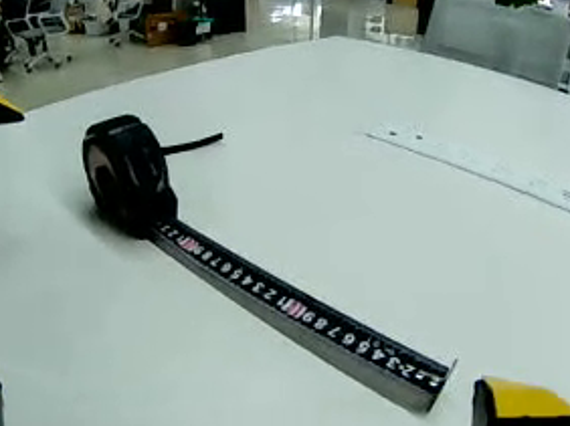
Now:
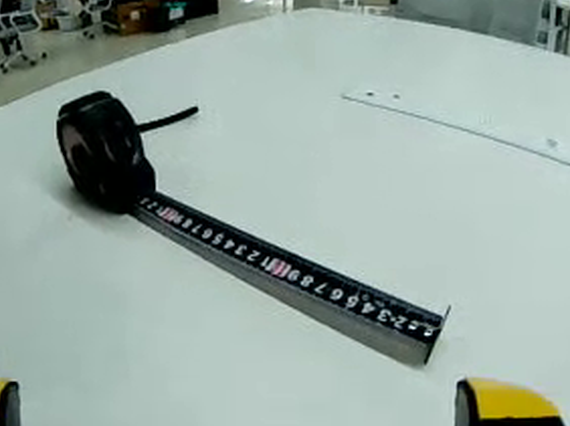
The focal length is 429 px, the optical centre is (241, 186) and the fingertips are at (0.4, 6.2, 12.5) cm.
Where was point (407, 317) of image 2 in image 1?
[415, 366]
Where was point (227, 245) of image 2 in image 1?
[245, 281]
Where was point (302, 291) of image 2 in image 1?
[315, 333]
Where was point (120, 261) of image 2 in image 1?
[135, 284]
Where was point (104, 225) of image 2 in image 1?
[122, 246]
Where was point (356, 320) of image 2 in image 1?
[365, 365]
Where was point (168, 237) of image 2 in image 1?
[186, 266]
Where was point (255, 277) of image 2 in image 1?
[270, 315]
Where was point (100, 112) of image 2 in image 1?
[127, 137]
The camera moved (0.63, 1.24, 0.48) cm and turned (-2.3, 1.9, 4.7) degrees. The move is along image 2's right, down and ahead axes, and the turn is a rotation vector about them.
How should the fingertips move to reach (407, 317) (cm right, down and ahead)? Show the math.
Same point in image 1: (415, 366)
Lens distortion: too large to triangulate
Depth by eye ~ 20.4 cm
Right of the camera ~ 8.6 cm
Down from the camera ~ 6.8 cm
Offset = (right, down, depth) - fingertips = (8.6, 6.8, 20.4) - (0.4, 6.2, 12.5) = (8.2, 0.6, 7.9) cm
Between the fingers? no
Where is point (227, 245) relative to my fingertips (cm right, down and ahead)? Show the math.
Same point in image 1: (245, 281)
Lens distortion: small
Corrected for the turn = (245, 281) rotated by (2.3, -1.9, -4.7) degrees = (238, 263)
Disparity in y = 263 - 245 = 18 px
Pixels from centre = 263 - 186 = 77 px
Depth = (focal length * move down - pixels from centre * move ahead) / disparity = (429 * 1.24 - 77 * 0.48) / 18 = (531.96 - 36.96) / 18 = 495 / 18 = 27.5 cm
Right of the camera = (x - centre x) * depth / focal length = (227 - 241) * 27.5 / 429 = -0.9 cm
Down from the camera = (y - centre y) * depth / focal length = (245 - 186) * 27.5 / 429 = 3.8 cm
Offset = (right, down, depth) - fingertips = (-0.9, 3.8, 27.5) - (0.4, 6.2, 12.5) = (-1.3, -2.4, 15.0) cm
Between the fingers? no
